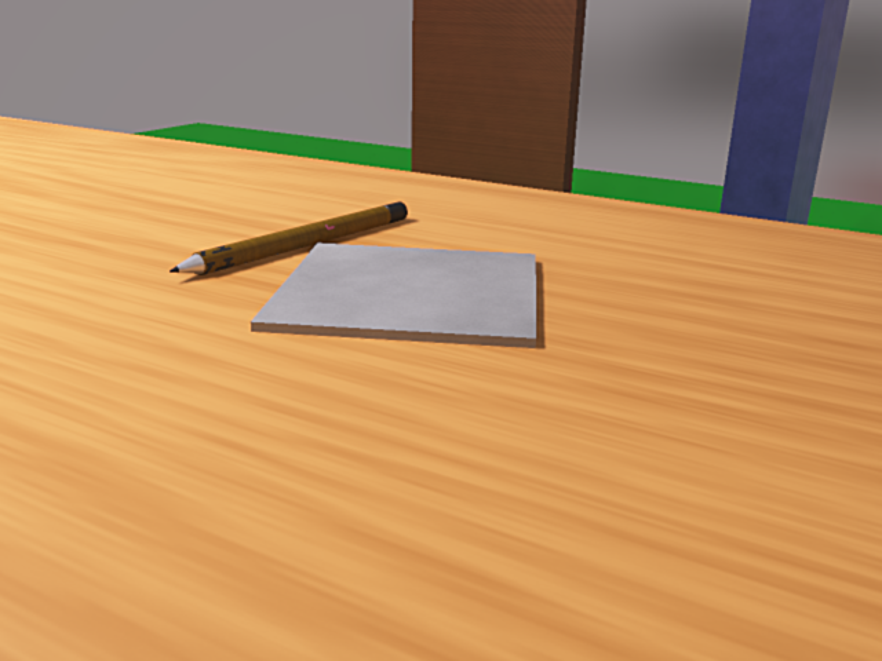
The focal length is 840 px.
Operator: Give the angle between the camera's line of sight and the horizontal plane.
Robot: 22 deg
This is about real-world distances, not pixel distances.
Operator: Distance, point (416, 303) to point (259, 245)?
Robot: 9.4 centimeters
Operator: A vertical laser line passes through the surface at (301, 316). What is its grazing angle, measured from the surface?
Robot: 90 deg
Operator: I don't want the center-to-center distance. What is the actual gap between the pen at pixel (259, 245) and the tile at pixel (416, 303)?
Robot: 0.5 centimeters
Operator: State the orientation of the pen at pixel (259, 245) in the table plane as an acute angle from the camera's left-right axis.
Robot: 51 deg
